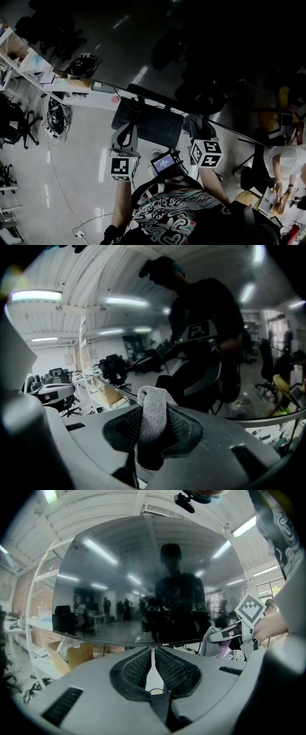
(1) At what distance from the camera does the point at (109,403) appear (cm)? Tell me briefly.
Solution: The camera is 73.6 cm from the point at (109,403).
(2) 150 cm: is the point at (101,387) farther than that from the camera? Yes or no?
Solution: no
(3) what is distance between the point at (101,387) and the point at (109,403)
Measure in cm. Tell me briefly.
Solution: Around 22.2 cm, point to point.
